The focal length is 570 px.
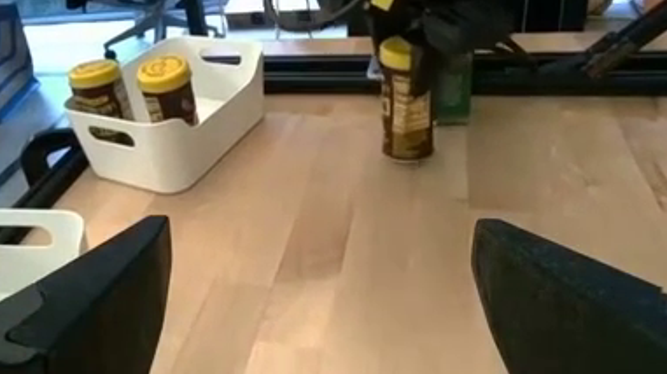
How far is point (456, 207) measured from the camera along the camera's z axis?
19.23 inches

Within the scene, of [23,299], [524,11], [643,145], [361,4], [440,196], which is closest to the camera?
[23,299]

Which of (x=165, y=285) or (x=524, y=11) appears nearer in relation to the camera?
(x=165, y=285)

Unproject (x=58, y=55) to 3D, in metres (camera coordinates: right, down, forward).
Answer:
(-1.584, -0.759, 3.045)

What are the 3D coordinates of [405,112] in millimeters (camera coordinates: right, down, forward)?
(61, -66, 508)

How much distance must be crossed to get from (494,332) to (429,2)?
36.0 centimetres

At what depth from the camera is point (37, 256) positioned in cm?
39.6

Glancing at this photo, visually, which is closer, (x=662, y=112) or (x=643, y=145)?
(x=643, y=145)

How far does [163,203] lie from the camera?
51.4 centimetres

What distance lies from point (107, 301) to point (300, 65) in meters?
0.66

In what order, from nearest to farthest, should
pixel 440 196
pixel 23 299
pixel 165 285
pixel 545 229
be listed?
pixel 23 299
pixel 165 285
pixel 545 229
pixel 440 196

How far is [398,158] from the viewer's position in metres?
0.55

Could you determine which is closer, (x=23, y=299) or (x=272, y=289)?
(x=23, y=299)

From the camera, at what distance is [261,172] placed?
0.55 metres

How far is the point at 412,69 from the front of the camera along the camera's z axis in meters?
0.47

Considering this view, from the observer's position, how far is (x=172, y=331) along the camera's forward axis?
0.39m

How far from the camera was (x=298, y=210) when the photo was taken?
49.4 cm

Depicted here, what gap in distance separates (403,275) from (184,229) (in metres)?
0.19

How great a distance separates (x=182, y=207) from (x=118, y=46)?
2905 mm

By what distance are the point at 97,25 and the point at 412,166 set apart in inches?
133.57

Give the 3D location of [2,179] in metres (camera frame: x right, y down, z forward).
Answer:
(-1.333, -0.027, 2.129)

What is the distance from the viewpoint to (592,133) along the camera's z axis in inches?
22.19

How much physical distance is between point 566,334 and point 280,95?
0.61 metres
